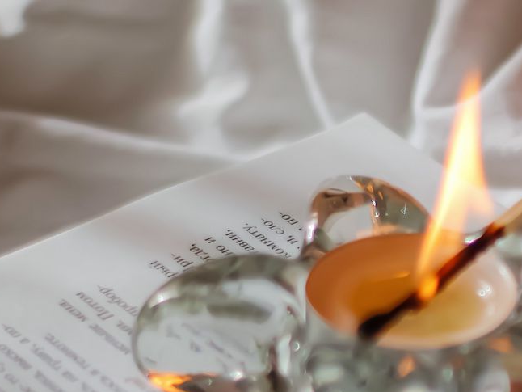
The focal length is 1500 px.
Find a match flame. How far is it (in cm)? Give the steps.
Pixel: (457, 185)
Opposite edges: (431, 293), (478, 76)
Apparent size = sqrt((478 - 431)^2 + (293 - 76)^2) = 222 px
Real size: about 4.3 cm
Distance from the camera = focal length * real size / apparent size = 1500 * 4.3 / 222 = 29.1 cm
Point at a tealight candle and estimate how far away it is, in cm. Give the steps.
Pixel: (394, 279)
Opposite edges: (308, 280), (512, 305)
Apparent size = sqrt((512 - 308)^2 + (305 - 280)^2) = 206 px
Real size: about 3.7 cm
Distance from the camera = focal length * real size / apparent size = 1500 * 3.7 / 206 = 26.9 cm
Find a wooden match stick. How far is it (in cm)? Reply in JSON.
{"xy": [481, 243], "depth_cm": 25.1}
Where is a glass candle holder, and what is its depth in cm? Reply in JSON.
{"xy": [414, 375], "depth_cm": 26.0}
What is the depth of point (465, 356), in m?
0.262
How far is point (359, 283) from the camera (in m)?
0.271
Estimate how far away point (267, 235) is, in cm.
36.4
